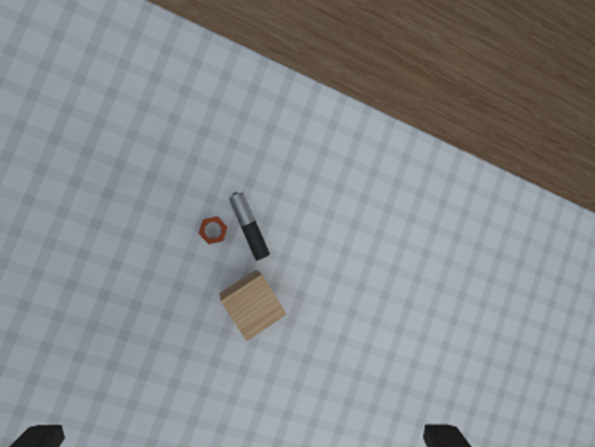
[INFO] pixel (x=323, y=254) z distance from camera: 256mm
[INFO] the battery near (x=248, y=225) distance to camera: 234mm
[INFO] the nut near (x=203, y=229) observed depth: 229mm
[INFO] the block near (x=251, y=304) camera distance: 216mm
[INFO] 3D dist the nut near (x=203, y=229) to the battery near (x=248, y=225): 28mm
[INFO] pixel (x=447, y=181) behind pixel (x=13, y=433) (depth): 68mm
